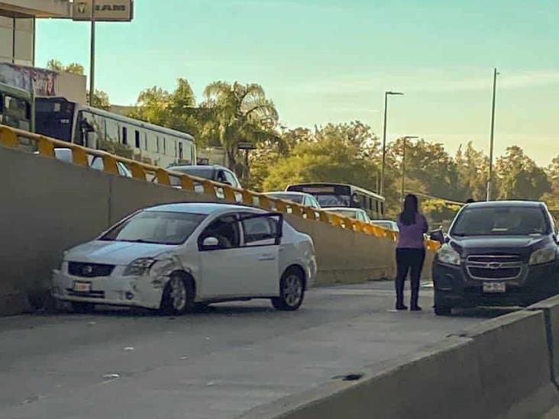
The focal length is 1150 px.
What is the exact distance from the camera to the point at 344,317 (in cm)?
1761

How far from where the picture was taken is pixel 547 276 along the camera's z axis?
16.6 m

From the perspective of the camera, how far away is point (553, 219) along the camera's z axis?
18.4 meters

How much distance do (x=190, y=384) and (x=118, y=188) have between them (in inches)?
427

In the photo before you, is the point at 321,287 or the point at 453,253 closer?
the point at 453,253

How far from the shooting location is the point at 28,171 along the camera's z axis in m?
17.4

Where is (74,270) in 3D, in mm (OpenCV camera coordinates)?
(-2859, 852, 16031)

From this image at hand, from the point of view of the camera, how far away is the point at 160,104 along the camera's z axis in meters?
78.8

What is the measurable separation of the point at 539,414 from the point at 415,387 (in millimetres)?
2727

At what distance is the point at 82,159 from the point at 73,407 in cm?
1130

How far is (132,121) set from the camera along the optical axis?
120 feet

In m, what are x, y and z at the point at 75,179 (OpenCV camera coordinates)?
(-3.34, -0.49, 18.86)

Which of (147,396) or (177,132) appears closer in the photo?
(147,396)

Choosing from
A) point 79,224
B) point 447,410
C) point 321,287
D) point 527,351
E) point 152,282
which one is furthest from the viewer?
point 321,287

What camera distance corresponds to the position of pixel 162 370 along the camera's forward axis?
36.0ft

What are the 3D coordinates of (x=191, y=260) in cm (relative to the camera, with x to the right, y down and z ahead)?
(-125, 73, 1630)

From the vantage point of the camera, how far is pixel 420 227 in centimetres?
1755

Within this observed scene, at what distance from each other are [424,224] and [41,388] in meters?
9.05

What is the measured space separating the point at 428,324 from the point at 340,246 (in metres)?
15.3

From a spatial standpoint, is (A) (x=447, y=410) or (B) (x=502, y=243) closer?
(A) (x=447, y=410)

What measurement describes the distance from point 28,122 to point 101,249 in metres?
12.6

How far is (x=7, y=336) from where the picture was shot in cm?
1359

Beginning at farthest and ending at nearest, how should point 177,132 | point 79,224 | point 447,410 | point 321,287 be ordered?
point 177,132 → point 321,287 → point 79,224 → point 447,410
